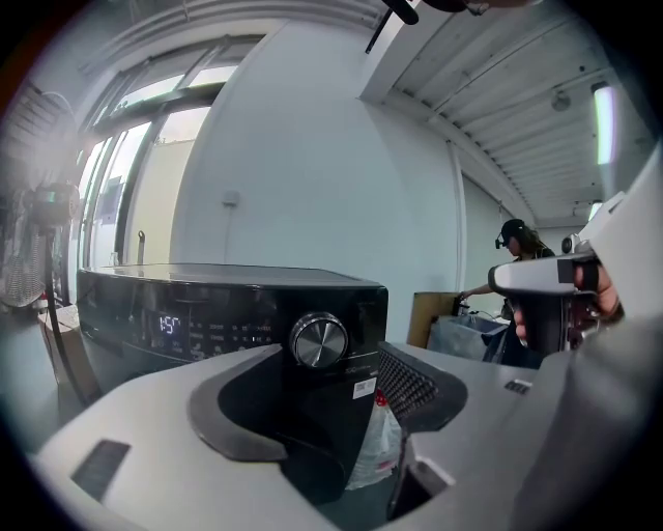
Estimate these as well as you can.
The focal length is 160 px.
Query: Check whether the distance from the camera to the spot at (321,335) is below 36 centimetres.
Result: Yes.
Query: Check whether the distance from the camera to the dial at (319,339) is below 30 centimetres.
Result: Yes.
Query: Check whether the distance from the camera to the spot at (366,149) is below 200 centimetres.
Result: Yes.
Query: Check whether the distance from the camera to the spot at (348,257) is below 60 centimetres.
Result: No.
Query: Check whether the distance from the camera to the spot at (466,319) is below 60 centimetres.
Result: No.
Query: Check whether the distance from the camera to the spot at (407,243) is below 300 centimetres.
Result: Yes.
